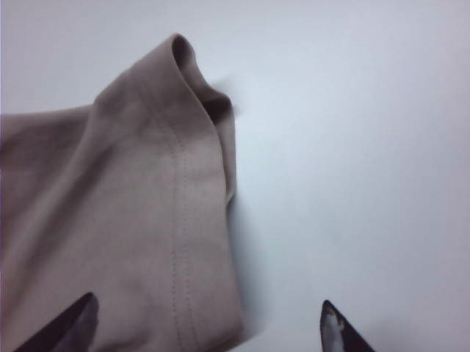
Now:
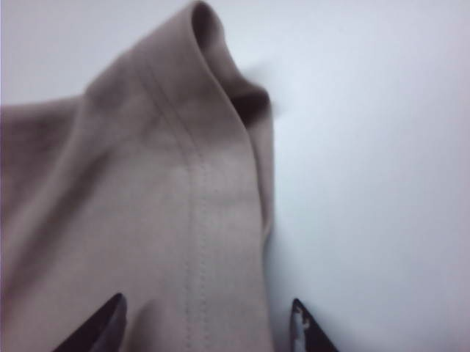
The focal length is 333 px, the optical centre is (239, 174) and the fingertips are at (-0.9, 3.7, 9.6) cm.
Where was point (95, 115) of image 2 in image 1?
[102, 118]
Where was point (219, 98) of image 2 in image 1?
[194, 102]
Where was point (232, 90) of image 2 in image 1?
[203, 97]
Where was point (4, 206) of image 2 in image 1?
[28, 193]
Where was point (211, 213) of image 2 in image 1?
[189, 186]
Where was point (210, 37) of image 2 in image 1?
[186, 59]
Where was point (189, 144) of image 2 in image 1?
[173, 137]
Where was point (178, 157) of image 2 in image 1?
[165, 147]
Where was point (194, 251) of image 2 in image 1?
[177, 213]
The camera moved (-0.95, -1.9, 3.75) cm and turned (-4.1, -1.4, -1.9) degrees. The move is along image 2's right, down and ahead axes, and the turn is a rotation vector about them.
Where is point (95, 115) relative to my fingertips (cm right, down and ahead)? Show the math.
Same point in image 1: (102, 118)
Lens distortion: small
Without the rotation = (102, 118) rotated by (4.1, 1.4, 1.9) degrees = (112, 89)
Disparity in y = 89 − 115 = -26 px
Pixels from centre = 89 − 174 = -85 px
Depth = (focal length × move down − pixels from centre × move ahead) / disparity = (333 × (-1.9) − (-85) × 3.75) / (-26) = (-632.7 − (-318.75)) / (-26) = -313.95 / (-26) = 12.1 cm
Right of the camera = (x − centre x) × depth / focal length = (95 − 239) × 12.1 / 333 = -5.2 cm
Down from the camera = (y − centre y) × depth / focal length = (115 − 174) × 12.1 / 333 = -2.1 cm
From the fingertips = (right, down, depth) − fingertips = (-5.2, -2.1, 12.1) − (-0.9, 3.7, 9.6) = (-4.3, -5.8, 2.5) cm
Between the fingers? no
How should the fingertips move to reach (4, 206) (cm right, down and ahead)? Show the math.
Same point in image 1: (28, 193)
Lens distortion: small
Without the rotation = (28, 193) rotated by (4.1, 1.4, 1.9) degrees = (39, 162)
Disparity in y = 162 − 206 = -44 px
Pixels from centre = 162 − 174 = -12 px
Depth = (focal length × move down − pixels from centre × move ahead) / disparity = (333 × (-1.9) − (-12) × 3.75) / (-44) = (-632.7 − (-45)) / (-44) = -587.7 / (-44) = 13.4 cm
Right of the camera = (x − centre x) × depth / focal length = (4 − 239) × 13.4 / 333 = -9.5 cm
Down from the camera = (y − centre y) × depth / focal length = (206 − 174) × 13.4 / 333 = 1.3 cm
From the fingertips = (right, down, depth) − fingertips = (-9.5, 1.3, 13.4) − (-0.9, 3.7, 9.6) = (-8.6, -2.4, 3.8) cm
Between the fingers? no
